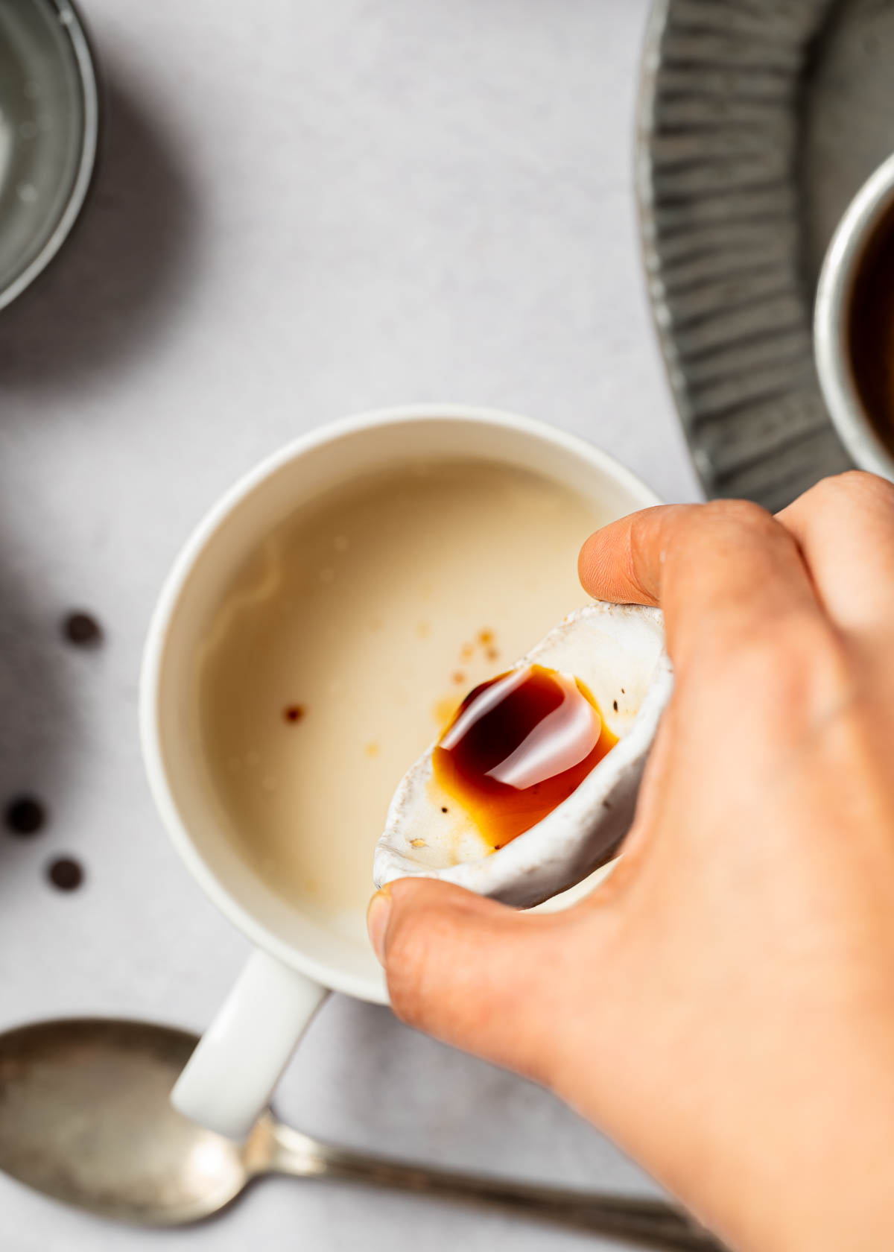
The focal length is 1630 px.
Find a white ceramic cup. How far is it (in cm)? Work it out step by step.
Pixel: (185, 770)
Edge pixels: (180, 1110), (395, 410)
Apparent span = sqrt((395 - 180)^2 + (1110 - 410)^2) = 732 px
Actual span ≈ 11.8 cm
Depth = focal length * actual span / apparent span = 1630 * 11.8 / 732 = 26.3 cm
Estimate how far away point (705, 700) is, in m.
0.18
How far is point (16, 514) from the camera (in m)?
0.30
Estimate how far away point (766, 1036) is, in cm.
17.1
